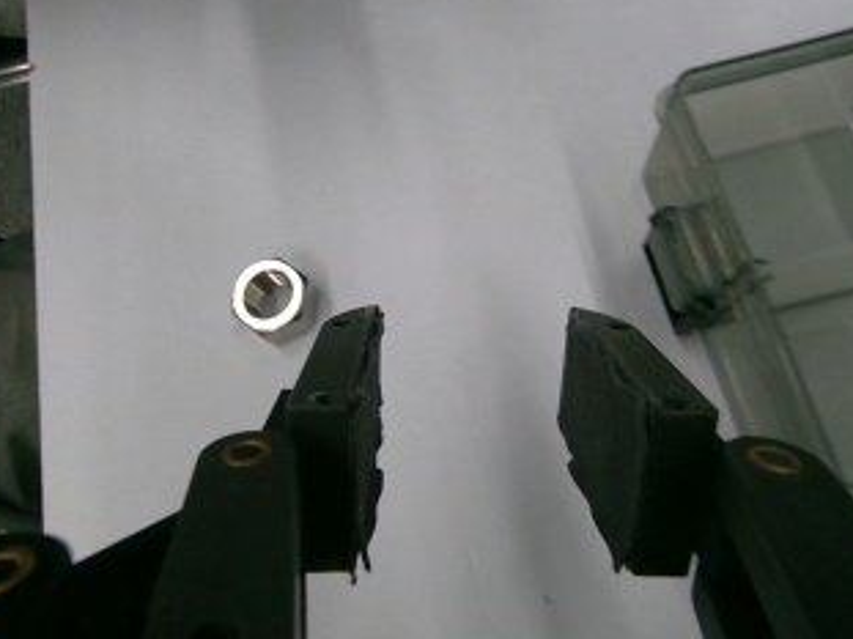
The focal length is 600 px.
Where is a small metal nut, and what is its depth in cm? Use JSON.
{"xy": [270, 278], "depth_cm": 17.4}
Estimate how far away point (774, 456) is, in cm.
6.4
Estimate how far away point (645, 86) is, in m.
0.18
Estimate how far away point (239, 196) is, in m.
0.19
